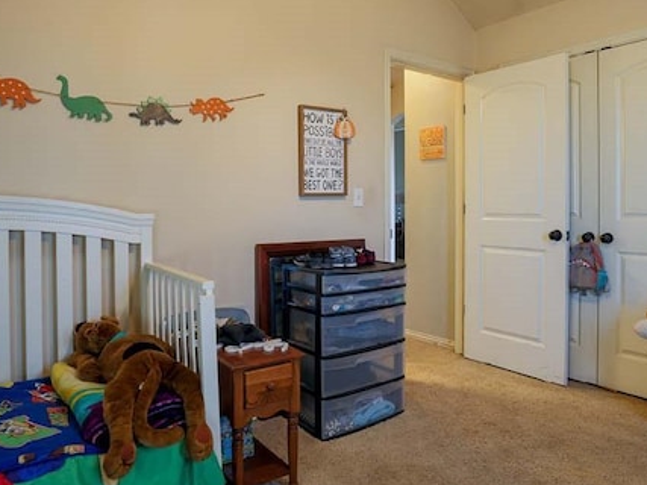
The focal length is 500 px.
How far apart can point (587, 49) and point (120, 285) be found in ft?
9.54

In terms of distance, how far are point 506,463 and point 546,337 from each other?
1120mm

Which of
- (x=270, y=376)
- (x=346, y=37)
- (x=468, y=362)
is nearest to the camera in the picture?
(x=270, y=376)

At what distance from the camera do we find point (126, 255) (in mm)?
2271

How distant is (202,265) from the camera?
8.37ft

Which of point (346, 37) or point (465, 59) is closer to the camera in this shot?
point (346, 37)

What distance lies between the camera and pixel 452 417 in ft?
8.62

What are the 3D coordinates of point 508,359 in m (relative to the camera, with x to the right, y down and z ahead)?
(1.22, 0.77, 3.26)

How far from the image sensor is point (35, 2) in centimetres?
209

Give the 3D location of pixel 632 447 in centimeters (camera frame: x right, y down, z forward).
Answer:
(141, 93, 223)

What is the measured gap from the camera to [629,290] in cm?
279

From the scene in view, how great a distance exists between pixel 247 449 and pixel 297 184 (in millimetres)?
1360

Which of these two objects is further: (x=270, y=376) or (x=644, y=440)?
(x=644, y=440)

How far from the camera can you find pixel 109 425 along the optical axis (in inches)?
59.4

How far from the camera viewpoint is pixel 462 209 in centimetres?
357

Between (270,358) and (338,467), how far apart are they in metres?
0.61

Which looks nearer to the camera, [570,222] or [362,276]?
[362,276]

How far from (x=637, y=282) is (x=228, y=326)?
2.26m

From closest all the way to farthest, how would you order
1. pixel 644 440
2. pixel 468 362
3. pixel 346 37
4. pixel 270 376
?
pixel 270 376 → pixel 644 440 → pixel 346 37 → pixel 468 362

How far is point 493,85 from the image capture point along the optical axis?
10.7ft

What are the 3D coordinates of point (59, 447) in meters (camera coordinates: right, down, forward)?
(-0.71, 0.55, 1.48)

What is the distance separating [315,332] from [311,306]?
13 centimetres

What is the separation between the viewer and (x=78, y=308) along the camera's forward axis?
2240 mm
